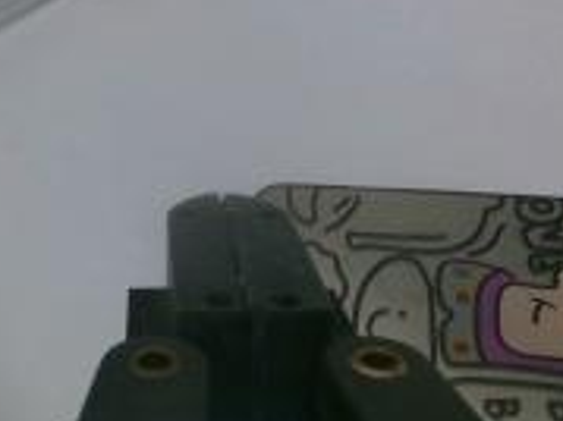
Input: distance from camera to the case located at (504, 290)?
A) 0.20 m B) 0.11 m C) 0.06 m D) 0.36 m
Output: A)
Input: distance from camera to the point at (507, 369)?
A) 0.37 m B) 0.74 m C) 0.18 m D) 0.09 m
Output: C)
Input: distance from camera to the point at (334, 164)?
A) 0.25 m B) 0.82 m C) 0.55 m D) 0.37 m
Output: A)
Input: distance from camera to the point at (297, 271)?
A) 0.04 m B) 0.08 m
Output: B)
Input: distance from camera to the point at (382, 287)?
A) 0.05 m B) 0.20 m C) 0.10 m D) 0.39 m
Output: B)
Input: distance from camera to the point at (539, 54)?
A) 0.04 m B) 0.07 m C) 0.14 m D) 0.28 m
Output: D)
